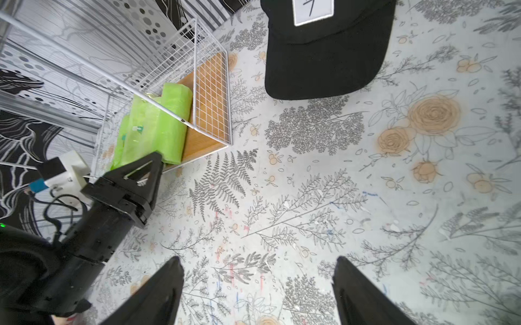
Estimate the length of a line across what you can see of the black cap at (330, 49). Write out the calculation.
Real size ≈ 16.4 cm
Opposite edges: (267, 49), (386, 49)
Apparent size = 386 - 267 = 119 px
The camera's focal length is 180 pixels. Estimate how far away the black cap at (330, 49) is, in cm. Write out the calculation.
Distance = focal length * real size / apparent size = 180 * 16.4 / 119 = 24.8 cm
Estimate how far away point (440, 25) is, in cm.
20.0
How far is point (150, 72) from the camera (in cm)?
52.6
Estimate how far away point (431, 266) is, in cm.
16.3
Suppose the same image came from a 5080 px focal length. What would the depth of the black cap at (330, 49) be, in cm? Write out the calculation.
Distance = focal length * real size / apparent size = 5080 * 16.4 / 119 = 700.1 cm
